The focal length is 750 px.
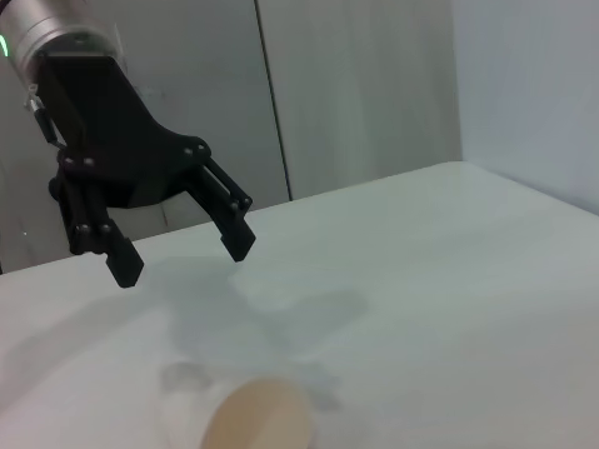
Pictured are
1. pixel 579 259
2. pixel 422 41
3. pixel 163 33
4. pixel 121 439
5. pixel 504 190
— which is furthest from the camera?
pixel 163 33

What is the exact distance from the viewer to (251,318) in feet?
1.98

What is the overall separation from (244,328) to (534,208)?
1.054 ft

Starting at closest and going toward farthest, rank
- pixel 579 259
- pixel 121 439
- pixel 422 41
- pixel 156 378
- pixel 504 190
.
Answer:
pixel 121 439
pixel 156 378
pixel 579 259
pixel 504 190
pixel 422 41

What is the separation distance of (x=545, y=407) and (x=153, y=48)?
5.197 ft

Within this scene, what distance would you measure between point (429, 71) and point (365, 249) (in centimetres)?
61.9

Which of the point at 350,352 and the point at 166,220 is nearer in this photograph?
the point at 350,352

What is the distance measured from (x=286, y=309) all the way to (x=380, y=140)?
89.3 cm

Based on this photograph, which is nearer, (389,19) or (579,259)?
(579,259)

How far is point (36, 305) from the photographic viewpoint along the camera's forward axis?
684 mm

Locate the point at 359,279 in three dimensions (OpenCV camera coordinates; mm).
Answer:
(51, 47, 641)

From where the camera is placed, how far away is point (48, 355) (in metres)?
0.60

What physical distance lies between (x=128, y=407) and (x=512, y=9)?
516mm

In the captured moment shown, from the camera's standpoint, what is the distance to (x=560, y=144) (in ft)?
2.37

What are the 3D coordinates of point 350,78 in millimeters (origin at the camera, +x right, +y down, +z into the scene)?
(101, -289, 1498)

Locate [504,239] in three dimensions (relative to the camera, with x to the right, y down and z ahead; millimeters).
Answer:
(185, 13, 675)

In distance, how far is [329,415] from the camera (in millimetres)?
465

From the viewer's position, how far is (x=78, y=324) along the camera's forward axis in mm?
638

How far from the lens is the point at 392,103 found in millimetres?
1374

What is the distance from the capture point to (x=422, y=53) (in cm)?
123.7

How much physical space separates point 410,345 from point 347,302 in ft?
0.29

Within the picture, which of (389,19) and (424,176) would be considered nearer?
(424,176)

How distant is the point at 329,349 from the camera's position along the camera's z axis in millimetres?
541
